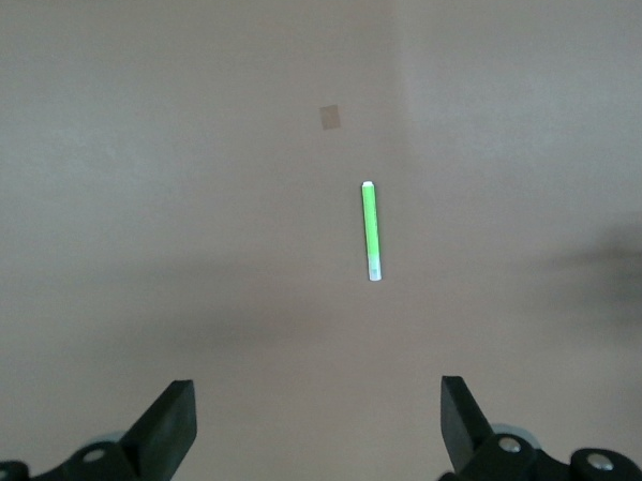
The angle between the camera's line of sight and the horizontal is 81 deg.
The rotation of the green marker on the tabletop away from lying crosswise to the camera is 85 deg.
